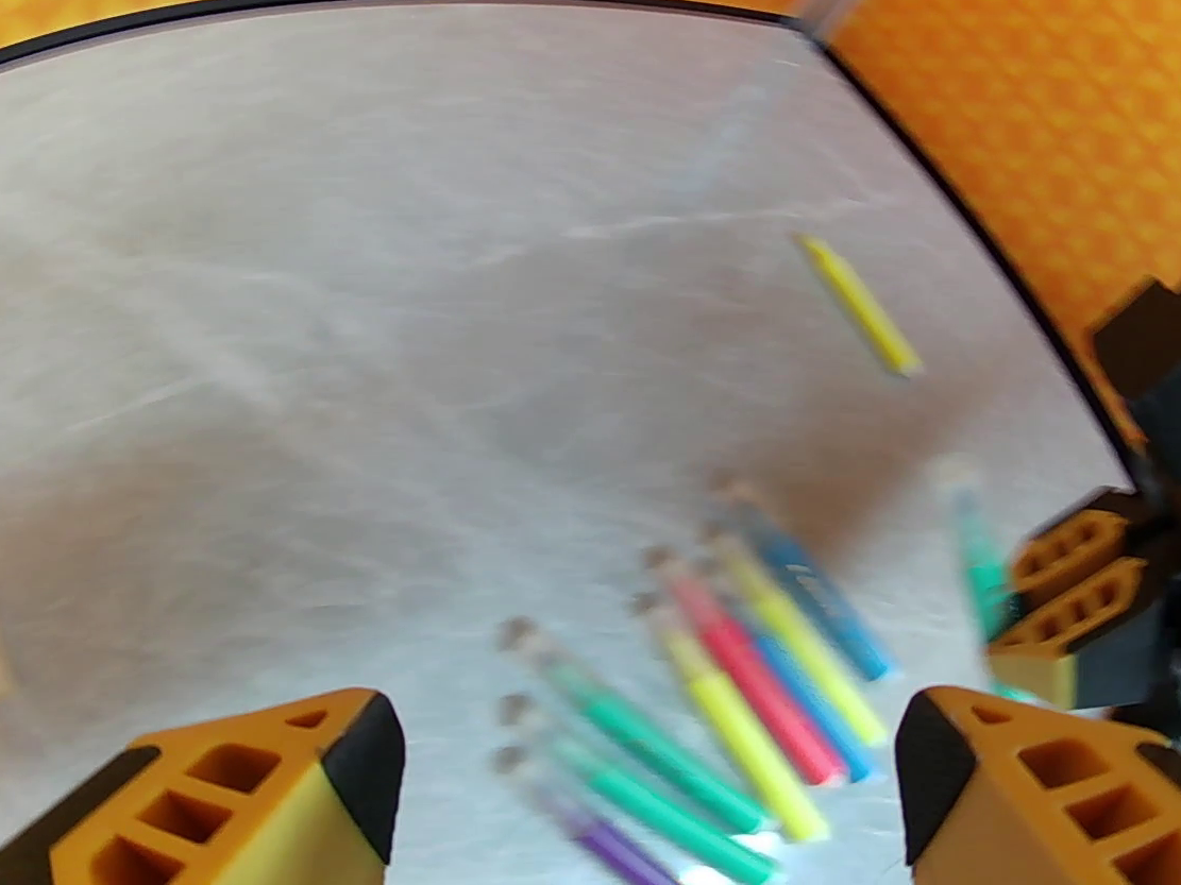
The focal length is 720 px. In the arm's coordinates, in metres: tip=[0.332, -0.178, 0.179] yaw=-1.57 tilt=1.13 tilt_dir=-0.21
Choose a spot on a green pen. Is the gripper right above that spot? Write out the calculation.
Green pen: at (586, 694)
Spot straight below the gripper: (402, 752)
Error right in the image ≈ 0.069 m
Error up in the image ≈ 0.029 m
Image right, in the arm's axes = (cos(yaw), sin(yaw)) = (cos(-1.57), sin(-1.57)) = (0.001, -1.000)
Image up, in the arm's axes = (-sin(yaw), cos(yaw)) = (1.000, 0.001)
Move = error right * image right + error up * image up = 0.069 * (0.001, -1.000) + 0.029 * (1.000, 0.001) = (0.029, -0.069) m
New position = tip + move = (0.332, -0.178) + (0.029, -0.069) = (0.361, -0.247) m
Distance to move = sqrt(0.029^2 + (-0.069)^2) = 0.075 m
Lined up (within 0.02 m)? 0.075 >= 0.02, so no
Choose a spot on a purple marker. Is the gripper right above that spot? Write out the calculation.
Purple marker: at (600, 837)
Spot straight below the gripper: (402, 752)
Error right in the image ≈ 0.074 m
Error up in the image ≈ -0.030 m
Image right, in the arm's axes = (cos(yaw), sin(yaw)) = (cos(-1.57), sin(-1.57)) = (0.001, -1.000)
Image up, in the arm's axes = (-sin(yaw), cos(yaw)) = (1.000, 0.001)
Move = error right * image right + error up * image up = 0.074 * (0.001, -1.000) + (-0.030) * (1.000, 0.001) = (-0.030, -0.074) m
New position = tip + move = (0.332, -0.178) + (-0.030, -0.074) = (0.302, -0.252) m
Distance to move = sqrt((-0.030)^2 + (-0.074)^2) = 0.080 m
Lined up (within 0.02 m)? 0.080 >= 0.02, so no
